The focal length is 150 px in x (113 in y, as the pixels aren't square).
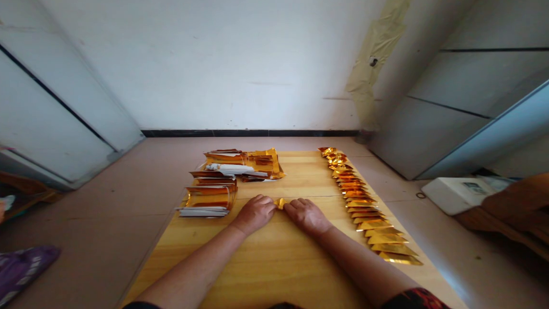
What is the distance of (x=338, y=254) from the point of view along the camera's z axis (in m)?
0.307

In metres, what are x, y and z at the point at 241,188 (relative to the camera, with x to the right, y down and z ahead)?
(-0.105, 0.148, 0.504)

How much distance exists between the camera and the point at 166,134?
169.9cm

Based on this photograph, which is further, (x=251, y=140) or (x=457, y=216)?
(x=251, y=140)

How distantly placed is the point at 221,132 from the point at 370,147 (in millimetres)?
1652

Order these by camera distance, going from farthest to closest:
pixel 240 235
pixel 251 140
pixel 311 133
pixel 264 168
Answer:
1. pixel 311 133
2. pixel 251 140
3. pixel 264 168
4. pixel 240 235

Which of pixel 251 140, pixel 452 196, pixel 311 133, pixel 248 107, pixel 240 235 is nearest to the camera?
pixel 240 235

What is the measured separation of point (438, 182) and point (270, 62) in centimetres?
176.0

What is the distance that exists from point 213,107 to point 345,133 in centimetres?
152.6

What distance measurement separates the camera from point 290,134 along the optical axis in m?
1.804

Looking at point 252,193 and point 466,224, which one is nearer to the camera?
point 252,193

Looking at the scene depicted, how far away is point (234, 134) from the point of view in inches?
68.10

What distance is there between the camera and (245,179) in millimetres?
511

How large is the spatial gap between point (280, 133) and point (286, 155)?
3.784 feet

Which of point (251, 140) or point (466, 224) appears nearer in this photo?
point (466, 224)

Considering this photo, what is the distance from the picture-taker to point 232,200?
0.454 m

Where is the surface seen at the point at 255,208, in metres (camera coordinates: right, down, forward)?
(-0.043, 0.170, 0.368)

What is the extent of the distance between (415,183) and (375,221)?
3.950ft

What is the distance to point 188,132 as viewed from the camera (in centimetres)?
170.3

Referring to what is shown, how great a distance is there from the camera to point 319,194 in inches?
18.85

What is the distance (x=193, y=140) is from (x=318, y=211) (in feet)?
5.718

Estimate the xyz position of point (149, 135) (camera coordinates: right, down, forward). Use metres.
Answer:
(-1.340, -0.278, 1.671)

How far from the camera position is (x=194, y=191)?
17.70 inches
